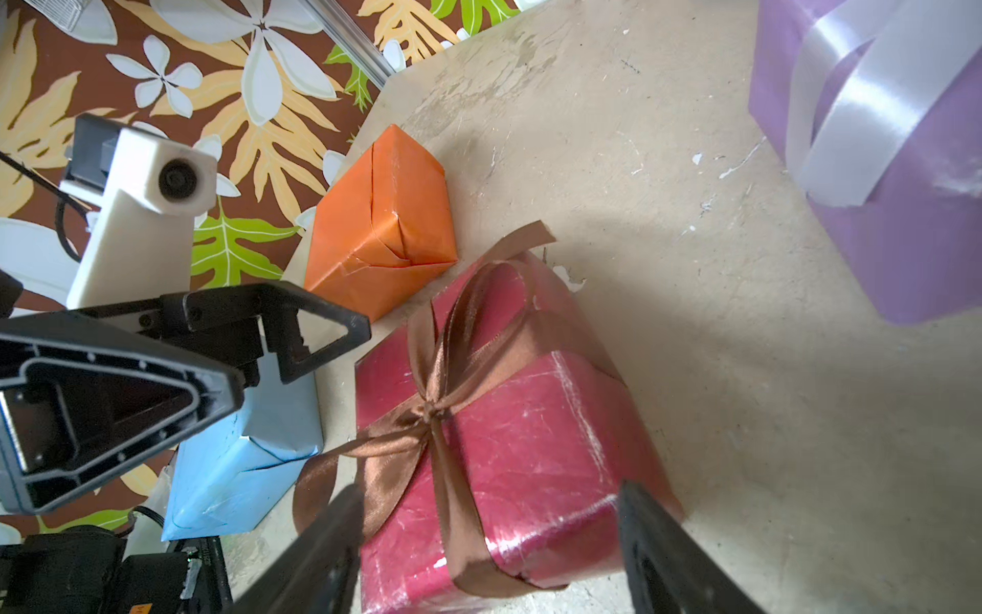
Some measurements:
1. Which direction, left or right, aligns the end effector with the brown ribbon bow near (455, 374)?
The answer is left.
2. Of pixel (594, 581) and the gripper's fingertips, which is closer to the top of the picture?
The gripper's fingertips are closer to the top edge than pixel (594, 581).
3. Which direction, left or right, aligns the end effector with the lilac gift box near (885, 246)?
The answer is right.
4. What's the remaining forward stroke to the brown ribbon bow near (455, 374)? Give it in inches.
Approximately 2.8 inches.
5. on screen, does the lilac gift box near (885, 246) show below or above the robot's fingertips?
In the picture, the lilac gift box near (885, 246) is above the robot's fingertips.
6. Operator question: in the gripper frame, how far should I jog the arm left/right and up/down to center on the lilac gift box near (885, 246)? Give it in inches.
Shift 5.3 inches to the right and 2.1 inches up.
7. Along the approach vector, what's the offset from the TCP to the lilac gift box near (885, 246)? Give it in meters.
Estimated 0.051 meters.
